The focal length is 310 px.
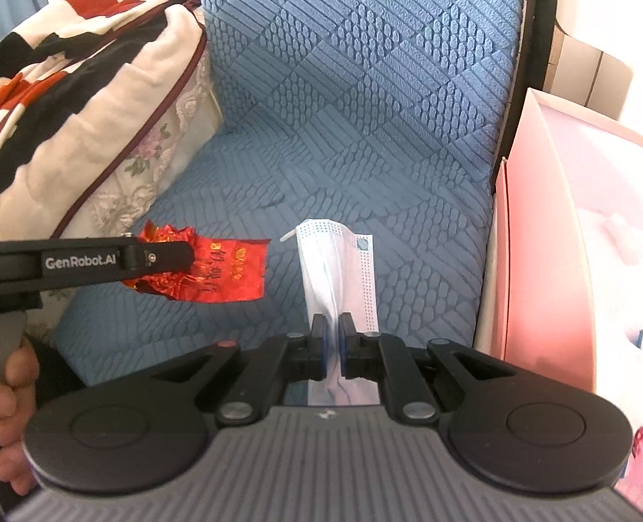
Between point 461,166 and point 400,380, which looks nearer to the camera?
point 400,380

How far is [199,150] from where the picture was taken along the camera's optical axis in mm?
377

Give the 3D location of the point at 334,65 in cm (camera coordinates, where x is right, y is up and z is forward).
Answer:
(1.3, 21.2, 29.1)

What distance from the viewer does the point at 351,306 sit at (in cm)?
16.1

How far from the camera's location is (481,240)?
0.25 m

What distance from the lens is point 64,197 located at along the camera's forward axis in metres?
0.22

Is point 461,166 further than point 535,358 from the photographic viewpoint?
Yes

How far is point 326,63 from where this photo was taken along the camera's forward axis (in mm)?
294

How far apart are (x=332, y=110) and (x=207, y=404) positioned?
34.8 cm

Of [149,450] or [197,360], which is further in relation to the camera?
[197,360]

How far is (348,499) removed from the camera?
3.7cm

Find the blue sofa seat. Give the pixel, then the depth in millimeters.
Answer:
(365, 188), 301 millimeters

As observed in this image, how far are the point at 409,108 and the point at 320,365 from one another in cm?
29.4

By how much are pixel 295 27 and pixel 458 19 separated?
172 mm

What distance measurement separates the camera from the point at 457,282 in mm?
231

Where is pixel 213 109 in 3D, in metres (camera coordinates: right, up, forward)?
(-0.147, 0.203, 0.369)

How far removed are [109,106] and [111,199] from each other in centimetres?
10.2

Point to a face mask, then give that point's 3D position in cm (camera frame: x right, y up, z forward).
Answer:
(338, 263), at (0.9, -0.1, 16.4)

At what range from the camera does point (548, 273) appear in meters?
0.13
